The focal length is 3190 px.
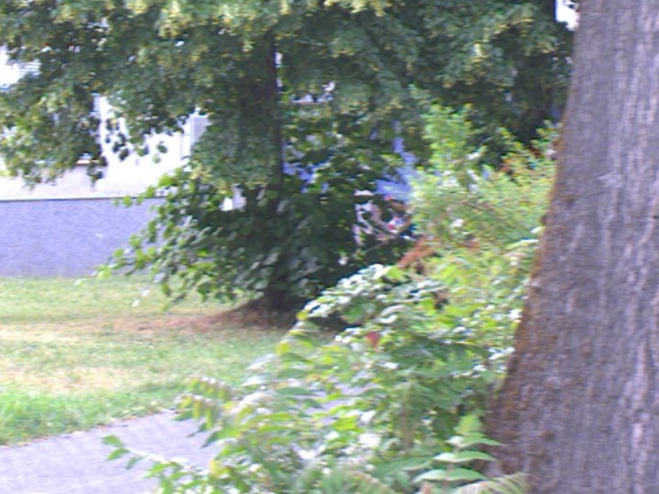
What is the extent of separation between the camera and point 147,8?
75.4ft

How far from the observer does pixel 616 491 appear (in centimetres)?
680

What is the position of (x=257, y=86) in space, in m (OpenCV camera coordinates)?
(-0.51, -1.14, 22.75)

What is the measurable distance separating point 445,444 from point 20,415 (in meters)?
8.03

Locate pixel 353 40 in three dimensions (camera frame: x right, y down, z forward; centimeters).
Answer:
(17, -143, 2221)

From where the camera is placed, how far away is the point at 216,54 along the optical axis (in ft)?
73.2

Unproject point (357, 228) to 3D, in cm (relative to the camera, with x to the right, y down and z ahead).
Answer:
(22, -14, 2487)

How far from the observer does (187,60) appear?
22.5 metres

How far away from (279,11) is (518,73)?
1830 mm

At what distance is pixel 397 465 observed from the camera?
7.53 meters

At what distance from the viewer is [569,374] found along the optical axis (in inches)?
272

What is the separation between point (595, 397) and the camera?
6.85 metres

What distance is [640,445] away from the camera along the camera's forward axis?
6.77 metres

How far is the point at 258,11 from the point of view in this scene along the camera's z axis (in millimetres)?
21618
